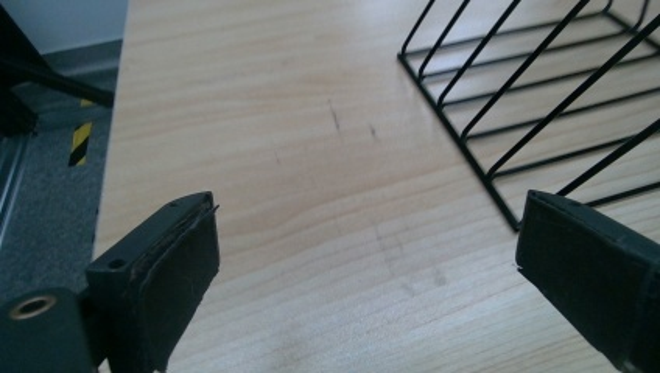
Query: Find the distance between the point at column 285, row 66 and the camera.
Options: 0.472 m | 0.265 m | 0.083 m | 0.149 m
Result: 0.265 m
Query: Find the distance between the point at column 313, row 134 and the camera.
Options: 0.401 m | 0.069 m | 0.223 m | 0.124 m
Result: 0.223 m
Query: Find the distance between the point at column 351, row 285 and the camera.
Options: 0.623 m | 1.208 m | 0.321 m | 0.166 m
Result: 0.166 m
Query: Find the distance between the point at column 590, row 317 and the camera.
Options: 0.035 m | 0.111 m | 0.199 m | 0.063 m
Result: 0.063 m
